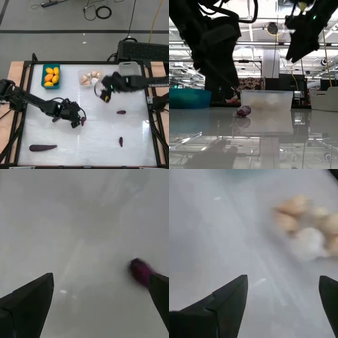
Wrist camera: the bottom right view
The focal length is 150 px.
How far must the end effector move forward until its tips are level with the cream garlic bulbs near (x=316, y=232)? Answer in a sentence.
For the fingertips to be even with the cream garlic bulbs near (x=316, y=232), the arm must advance 14.2 cm.

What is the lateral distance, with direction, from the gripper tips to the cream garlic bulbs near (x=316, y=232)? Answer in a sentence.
To be in line with the cream garlic bulbs near (x=316, y=232), the fingertips should slide 6.0 cm to the right.

